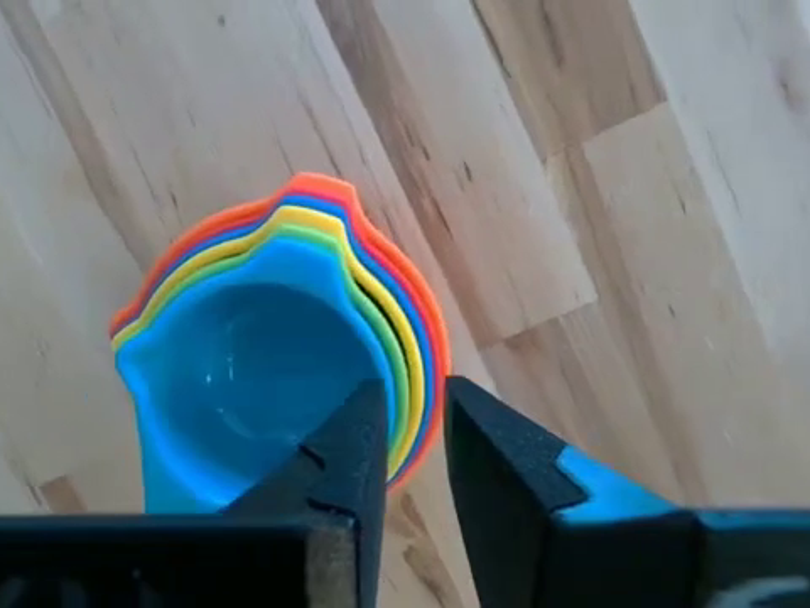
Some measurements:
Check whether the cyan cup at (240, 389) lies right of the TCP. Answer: no
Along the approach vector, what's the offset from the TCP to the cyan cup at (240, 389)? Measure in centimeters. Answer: about 2.8 cm
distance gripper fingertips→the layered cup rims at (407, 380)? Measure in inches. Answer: about 0.8 in
